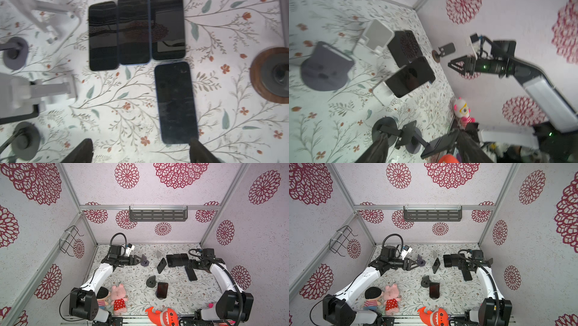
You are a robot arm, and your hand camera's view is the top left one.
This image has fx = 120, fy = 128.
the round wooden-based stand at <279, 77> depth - 20.5 centimeters
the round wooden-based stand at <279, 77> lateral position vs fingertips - 24.1 centimeters right
